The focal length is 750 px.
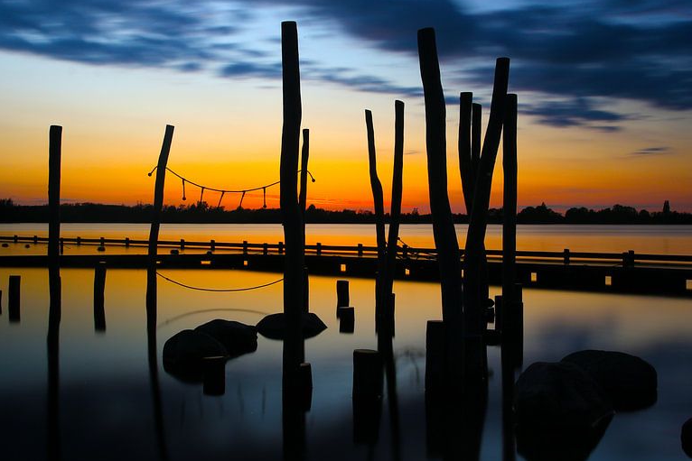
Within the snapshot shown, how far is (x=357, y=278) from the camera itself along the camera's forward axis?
1192 inches

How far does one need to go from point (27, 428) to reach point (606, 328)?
12.8 meters

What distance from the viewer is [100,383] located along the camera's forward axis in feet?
37.6

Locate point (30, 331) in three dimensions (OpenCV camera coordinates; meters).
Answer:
(-6.88, 2.20, 16.48)

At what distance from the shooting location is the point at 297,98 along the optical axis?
9625 millimetres

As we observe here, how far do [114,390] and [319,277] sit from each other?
19680 millimetres

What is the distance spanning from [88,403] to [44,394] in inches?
40.2

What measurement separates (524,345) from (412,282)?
1283 cm

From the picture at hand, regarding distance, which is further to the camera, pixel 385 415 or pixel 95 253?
pixel 95 253

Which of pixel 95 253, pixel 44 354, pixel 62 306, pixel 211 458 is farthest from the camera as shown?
pixel 95 253

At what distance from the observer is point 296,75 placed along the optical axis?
31.4ft

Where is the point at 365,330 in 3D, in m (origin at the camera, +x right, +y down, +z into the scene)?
(0.43, 2.22, 16.68)

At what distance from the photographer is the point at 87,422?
8.99 meters

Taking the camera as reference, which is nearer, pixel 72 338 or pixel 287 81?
pixel 287 81

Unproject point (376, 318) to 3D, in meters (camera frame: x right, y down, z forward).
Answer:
(0.68, 1.97, 16.97)

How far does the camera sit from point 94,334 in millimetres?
16261

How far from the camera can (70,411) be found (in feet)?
31.4

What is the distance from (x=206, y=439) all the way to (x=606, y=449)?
4.32 metres

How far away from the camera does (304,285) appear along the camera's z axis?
16.2m

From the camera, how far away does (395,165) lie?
1589 cm

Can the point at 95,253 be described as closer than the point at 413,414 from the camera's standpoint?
No

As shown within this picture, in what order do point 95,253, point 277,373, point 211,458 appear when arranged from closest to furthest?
point 211,458 < point 277,373 < point 95,253

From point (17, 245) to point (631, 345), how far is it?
51040 millimetres
